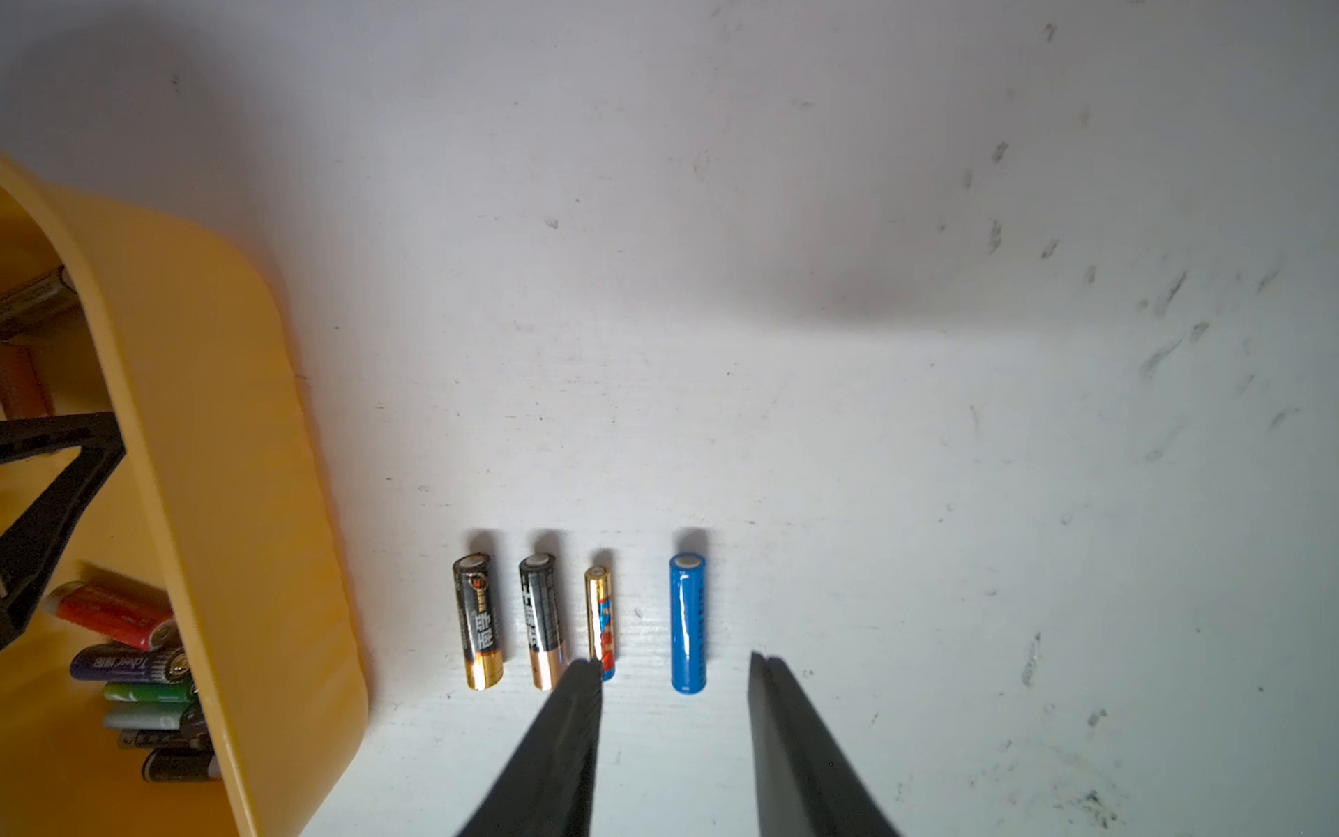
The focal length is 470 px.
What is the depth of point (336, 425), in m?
0.18
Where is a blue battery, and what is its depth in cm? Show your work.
Pixel: (685, 565)
Edge pixels: (687, 553), (688, 693)
Size in pixels = sqrt((688 - 687)^2 + (693 - 553)^2) = 140 px
Real size: about 5.1 cm
Depth = focal length * real size / size in pixels = 470 * 5.1 / 140 = 17.1 cm
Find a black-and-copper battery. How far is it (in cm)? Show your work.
Pixel: (481, 640)
Edge pixels: (470, 554), (487, 687)
Size in pixels = sqrt((487 - 470)^2 + (687 - 554)^2) = 134 px
Real size: about 5.0 cm
Depth = focal length * real size / size in pixels = 470 * 5.0 / 134 = 17.5 cm
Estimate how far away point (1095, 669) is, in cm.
17.5
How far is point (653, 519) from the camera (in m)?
0.18
